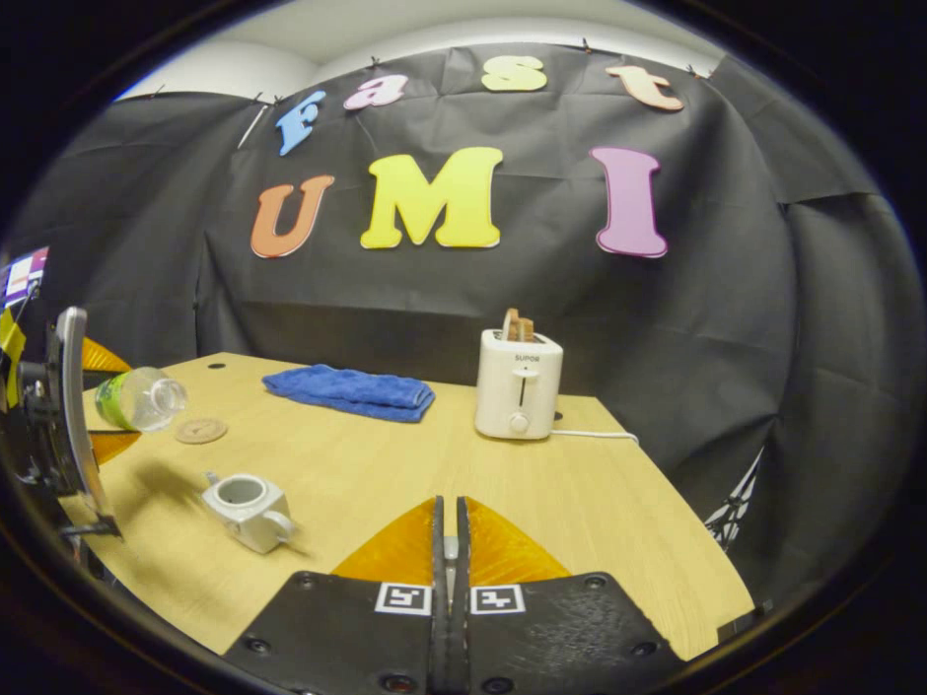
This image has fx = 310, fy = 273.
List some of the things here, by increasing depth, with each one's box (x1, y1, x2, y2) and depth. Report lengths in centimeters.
white mug: [202, 473, 297, 554], 18.2 cm
round wooden coaster: [176, 419, 228, 445], 35.7 cm
white toaster: [475, 329, 563, 440], 46.4 cm
purple letter: [590, 147, 668, 258], 52.9 cm
blue towel: [262, 365, 434, 422], 58.0 cm
yellow letter: [361, 147, 503, 248], 64.0 cm
orange letter: [251, 175, 334, 258], 81.4 cm

